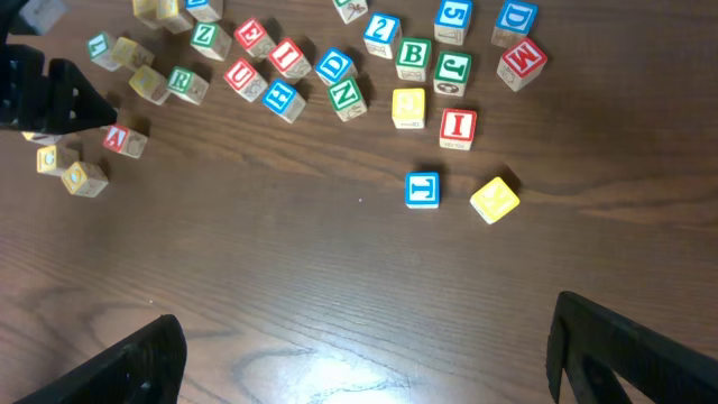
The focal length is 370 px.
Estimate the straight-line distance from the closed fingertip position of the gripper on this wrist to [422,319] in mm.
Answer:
274

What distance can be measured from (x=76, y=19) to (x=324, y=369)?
0.578 metres

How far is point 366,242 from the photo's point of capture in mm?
371

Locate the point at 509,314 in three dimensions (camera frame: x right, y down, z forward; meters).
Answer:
(0.141, 0.105, 0.332)

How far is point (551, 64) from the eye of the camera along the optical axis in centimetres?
35.3

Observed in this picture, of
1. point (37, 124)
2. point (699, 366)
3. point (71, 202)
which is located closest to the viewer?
point (699, 366)

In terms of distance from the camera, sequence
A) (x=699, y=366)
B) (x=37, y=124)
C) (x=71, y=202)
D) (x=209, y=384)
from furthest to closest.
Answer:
(x=71, y=202), (x=209, y=384), (x=37, y=124), (x=699, y=366)

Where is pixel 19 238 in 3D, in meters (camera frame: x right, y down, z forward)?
(-0.446, 0.051, 0.479)

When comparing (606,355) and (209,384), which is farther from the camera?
(209,384)

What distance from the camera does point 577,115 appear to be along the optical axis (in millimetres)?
341

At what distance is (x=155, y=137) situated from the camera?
450 millimetres

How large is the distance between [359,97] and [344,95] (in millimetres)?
15

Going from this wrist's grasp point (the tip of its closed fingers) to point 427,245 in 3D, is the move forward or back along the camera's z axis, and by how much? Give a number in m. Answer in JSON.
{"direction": "forward", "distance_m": 0.262}

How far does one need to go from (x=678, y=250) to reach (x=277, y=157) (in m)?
0.387

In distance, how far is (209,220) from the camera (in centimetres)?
41.7

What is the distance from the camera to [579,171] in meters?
0.334

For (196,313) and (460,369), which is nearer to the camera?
(460,369)

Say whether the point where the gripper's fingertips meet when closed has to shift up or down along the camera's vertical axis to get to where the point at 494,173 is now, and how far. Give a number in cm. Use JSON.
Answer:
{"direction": "up", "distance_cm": 6.1}

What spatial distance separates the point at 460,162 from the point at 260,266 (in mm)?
236

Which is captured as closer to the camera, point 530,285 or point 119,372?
point 119,372

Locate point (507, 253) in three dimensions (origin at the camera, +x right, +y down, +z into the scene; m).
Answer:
(0.142, 0.049, 0.339)

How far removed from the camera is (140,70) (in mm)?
430

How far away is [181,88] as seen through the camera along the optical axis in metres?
0.414

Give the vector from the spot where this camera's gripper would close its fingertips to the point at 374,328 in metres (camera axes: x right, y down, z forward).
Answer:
(0.019, 0.091, 0.263)

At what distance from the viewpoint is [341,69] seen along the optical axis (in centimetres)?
36.9

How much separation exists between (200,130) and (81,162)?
0.502 ft
